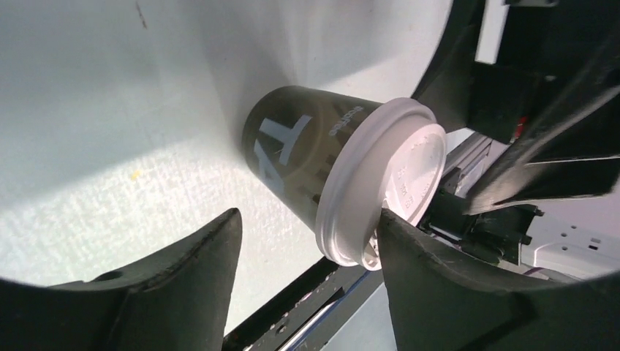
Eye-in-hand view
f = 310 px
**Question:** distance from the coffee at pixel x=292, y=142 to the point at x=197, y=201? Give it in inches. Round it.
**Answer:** Around 3 inches

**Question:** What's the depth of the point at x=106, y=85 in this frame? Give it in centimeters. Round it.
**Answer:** Around 14 centimeters

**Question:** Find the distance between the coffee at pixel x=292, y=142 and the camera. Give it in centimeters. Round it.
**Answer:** Around 16 centimeters

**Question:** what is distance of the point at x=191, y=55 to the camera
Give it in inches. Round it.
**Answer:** Around 6 inches

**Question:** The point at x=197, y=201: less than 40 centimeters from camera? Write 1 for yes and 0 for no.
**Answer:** 1

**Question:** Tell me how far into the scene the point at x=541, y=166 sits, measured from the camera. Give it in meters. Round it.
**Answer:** Around 0.16 meters

